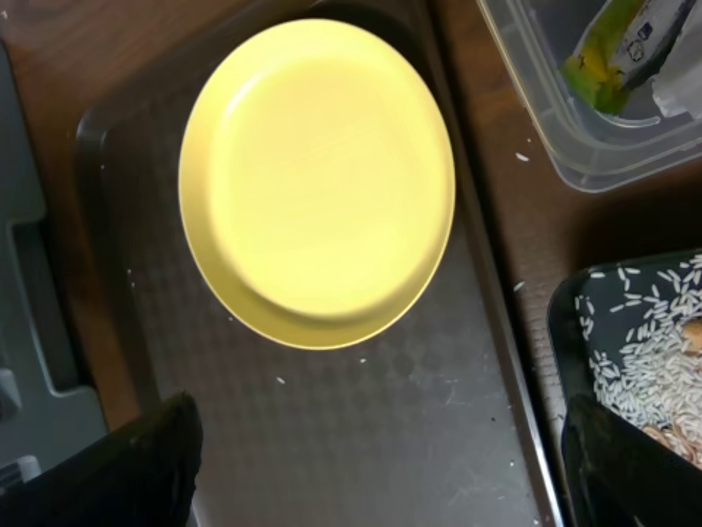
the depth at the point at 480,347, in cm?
25.3 cm
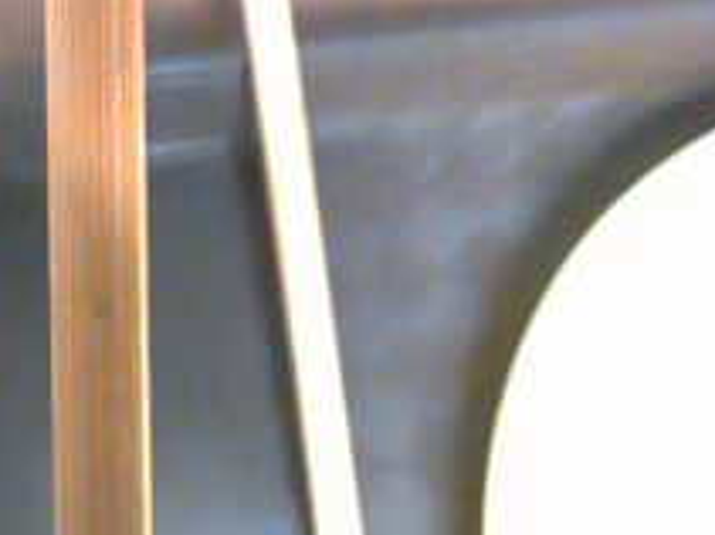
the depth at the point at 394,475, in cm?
21.0 cm
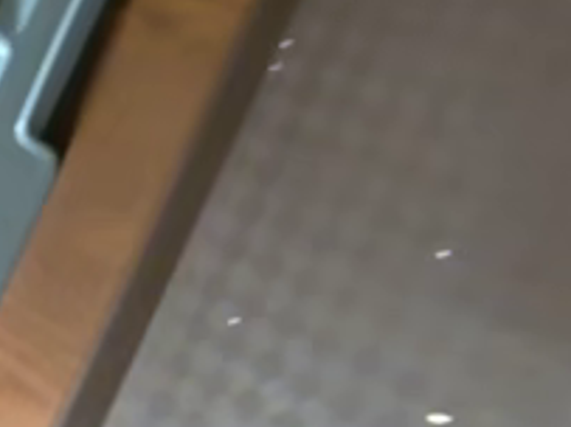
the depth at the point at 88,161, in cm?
41.8 cm
